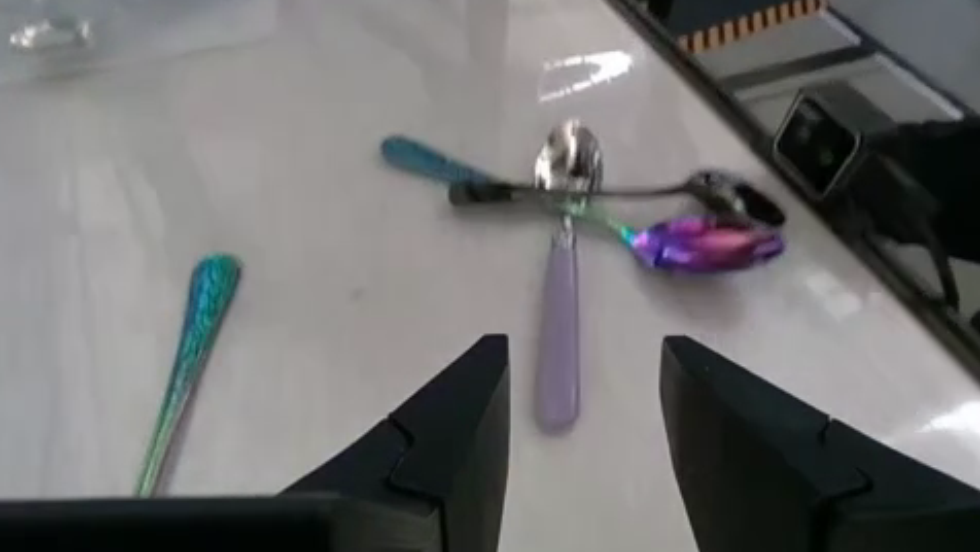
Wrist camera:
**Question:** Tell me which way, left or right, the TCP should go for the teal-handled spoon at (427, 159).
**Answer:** left

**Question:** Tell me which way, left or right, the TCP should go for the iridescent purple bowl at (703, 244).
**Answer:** right

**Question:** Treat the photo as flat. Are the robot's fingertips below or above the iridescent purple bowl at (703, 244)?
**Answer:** below

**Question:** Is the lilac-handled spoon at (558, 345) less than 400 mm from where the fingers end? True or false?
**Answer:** true

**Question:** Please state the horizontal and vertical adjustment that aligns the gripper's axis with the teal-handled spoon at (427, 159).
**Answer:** left 6.5 cm / down 2.3 cm

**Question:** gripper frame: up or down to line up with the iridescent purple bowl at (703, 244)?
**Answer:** down

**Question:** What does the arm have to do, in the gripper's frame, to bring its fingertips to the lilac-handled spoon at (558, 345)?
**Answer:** right 0.4 cm / down 8.3 cm / forward 16.2 cm

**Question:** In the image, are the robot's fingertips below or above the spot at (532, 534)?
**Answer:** above

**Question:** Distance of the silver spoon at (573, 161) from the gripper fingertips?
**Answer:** approximately 25.1 cm

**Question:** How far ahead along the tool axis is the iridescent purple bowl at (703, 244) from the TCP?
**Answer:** approximately 19.4 cm

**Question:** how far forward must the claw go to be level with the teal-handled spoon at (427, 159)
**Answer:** approximately 26.3 cm

